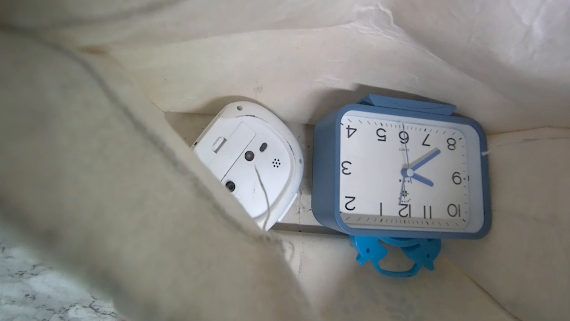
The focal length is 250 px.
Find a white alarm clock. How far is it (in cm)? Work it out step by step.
Location: (401, 166)
Opposite edges: (313, 164), (487, 169)
Apparent size = √((487 - 313)² + (169 - 164)²) = 174 px
Physical size ≈ 15.7 cm
Depth = focal length · physical size / apparent size = 250 · 15.7 / 174 = 22.6 cm
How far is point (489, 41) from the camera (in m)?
0.124
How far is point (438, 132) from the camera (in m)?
0.222
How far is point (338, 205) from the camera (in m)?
0.202
